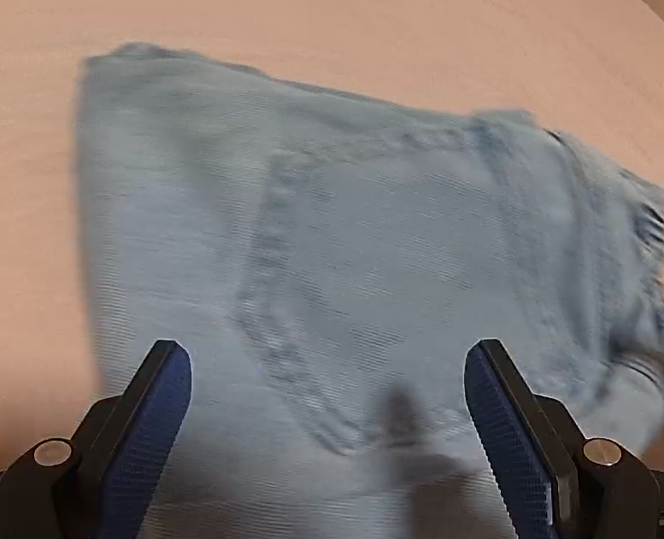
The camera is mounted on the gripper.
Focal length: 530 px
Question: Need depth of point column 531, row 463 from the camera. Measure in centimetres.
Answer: Around 7.6 cm.

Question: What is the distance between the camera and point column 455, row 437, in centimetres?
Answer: Estimated at 14.7 cm.

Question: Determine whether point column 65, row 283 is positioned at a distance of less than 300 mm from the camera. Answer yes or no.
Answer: yes

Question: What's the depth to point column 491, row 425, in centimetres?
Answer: The camera is 9.7 cm from point column 491, row 425.

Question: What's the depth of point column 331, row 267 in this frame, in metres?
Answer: Its depth is about 0.156 m.

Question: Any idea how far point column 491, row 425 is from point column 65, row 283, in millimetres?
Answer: I'd say 127 mm.

